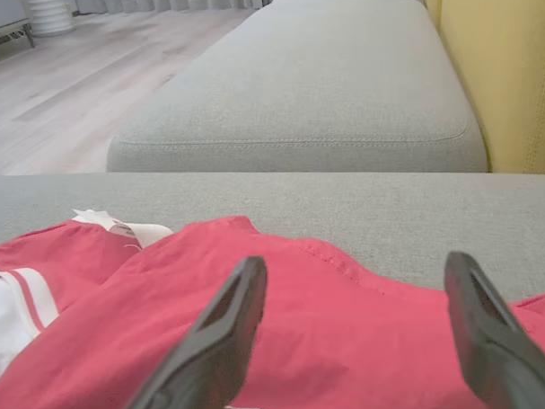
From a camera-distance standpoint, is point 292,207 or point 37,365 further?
point 292,207

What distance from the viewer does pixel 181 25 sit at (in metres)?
3.28

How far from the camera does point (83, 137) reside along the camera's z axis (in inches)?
65.33

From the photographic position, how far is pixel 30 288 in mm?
278

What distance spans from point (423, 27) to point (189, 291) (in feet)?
3.33

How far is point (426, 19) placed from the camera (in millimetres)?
1179

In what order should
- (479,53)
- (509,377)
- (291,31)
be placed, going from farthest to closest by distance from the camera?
1. (291,31)
2. (479,53)
3. (509,377)

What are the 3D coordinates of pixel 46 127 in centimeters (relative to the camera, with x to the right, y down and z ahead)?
(-81.8, -27.9, 179.4)

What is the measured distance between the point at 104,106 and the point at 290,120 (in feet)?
4.81

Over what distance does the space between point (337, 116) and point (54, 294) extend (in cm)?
44.8

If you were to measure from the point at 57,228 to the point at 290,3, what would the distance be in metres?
1.28

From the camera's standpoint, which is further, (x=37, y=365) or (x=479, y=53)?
(x=479, y=53)

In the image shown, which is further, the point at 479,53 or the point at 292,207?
the point at 479,53

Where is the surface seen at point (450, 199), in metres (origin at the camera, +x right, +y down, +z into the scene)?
(0.155, -0.005, 0.369)

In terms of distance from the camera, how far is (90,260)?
30.9 cm

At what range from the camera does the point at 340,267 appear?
275 mm

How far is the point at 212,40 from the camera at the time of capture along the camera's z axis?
2.80 meters

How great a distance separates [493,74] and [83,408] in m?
0.63

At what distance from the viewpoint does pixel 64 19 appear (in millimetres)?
3362

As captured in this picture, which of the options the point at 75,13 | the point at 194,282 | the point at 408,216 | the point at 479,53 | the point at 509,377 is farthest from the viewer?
the point at 75,13

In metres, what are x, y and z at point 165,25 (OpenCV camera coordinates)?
(-0.725, -1.239, 3.321)

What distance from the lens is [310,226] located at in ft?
1.15

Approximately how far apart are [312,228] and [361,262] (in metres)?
0.06
